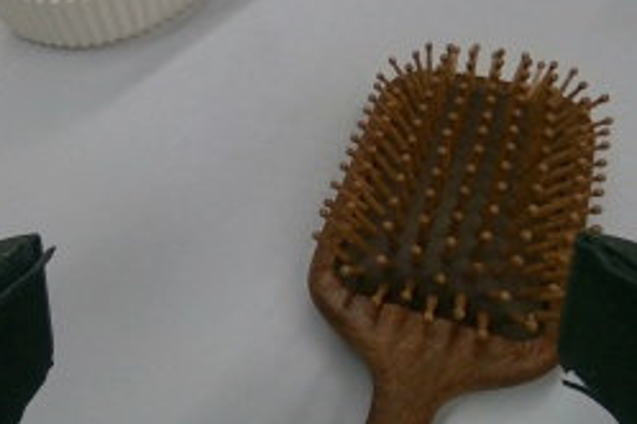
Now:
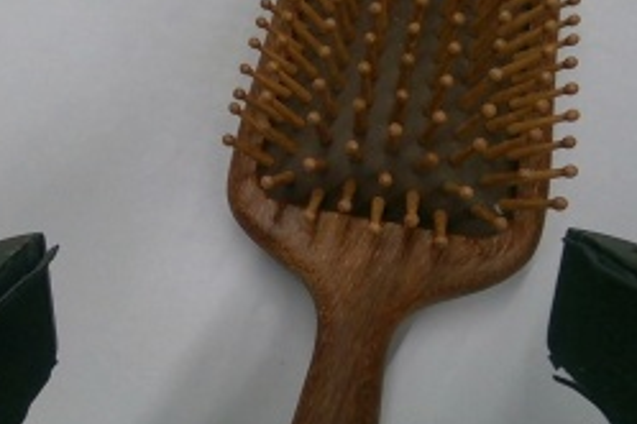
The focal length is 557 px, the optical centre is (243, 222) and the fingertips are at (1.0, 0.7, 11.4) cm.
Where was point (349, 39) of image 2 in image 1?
[419, 172]
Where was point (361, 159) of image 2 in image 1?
[421, 264]
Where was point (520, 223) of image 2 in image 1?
[550, 333]
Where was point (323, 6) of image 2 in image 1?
[400, 145]
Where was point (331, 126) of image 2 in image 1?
[399, 235]
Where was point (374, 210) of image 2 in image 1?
[429, 305]
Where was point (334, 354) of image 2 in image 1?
[386, 418]
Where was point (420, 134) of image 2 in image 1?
[470, 249]
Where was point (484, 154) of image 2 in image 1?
[522, 271]
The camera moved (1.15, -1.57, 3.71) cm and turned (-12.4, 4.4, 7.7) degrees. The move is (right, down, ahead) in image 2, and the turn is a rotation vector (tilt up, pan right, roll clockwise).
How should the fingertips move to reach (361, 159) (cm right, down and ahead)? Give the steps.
Same point in image 1: (421, 264)
Lens distortion: small
Corrected for the turn = (421, 264) rotated by (12.4, -4.4, -7.7) degrees = (373, 122)
Shift in y = 122 - 159 = -37 px
Pixels from centre = 122 - 222 = -100 px
Depth = (focal length × move down - pixels from centre × move ahead) / shift = (557 × (-1.57) - (-100) × 3.71) / (-37) = (-874.49 - (-371)) / (-37) = -503.49 / (-37) = 13.6 cm
Right of the camera = (x - centre x) × depth / focal length = (361 - 243) × 13.6 / 557 = 2.9 cm
Down from the camera = (y - centre y) × depth / focal length = (159 - 222) × 13.6 / 557 = -1.5 cm
Offset = (right, down, depth) - fingertips = (2.9, -1.5, 13.6) - (1.0, 0.7, 11.4) = (1.9, -2.2, 2.2) cm
Between the fingers? no
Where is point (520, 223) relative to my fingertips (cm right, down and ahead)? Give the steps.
Same point in image 1: (550, 333)
Lens distortion: small
Corrected for the turn = (550, 333) rotated by (12.4, -4.4, -7.7) degrees = (497, 172)
Shift in y = 172 - 223 = -51 px
Pixels from centre = 172 - 222 = -50 px
Depth = (focal length × move down - pixels from centre × move ahead) / shift = (557 × (-1.57) - (-50) × 3.71) / (-51) = (-874.49 - (-185.5)) / (-51) = -688.99 / (-51) = 13.5 cm
Right of the camera = (x - centre x) × depth / focal length = (520 - 243) × 13.5 / 557 = 6.7 cm
Down from the camera = (y - centre y) × depth / focal length = (223 - 222) × 13.5 / 557 = 0.0 cm
Offset = (right, down, depth) - fingertips = (6.7, 0.0, 13.5) - (1.0, 0.7, 11.4) = (5.7, -0.7, 2.1) cm
Between the fingers? no
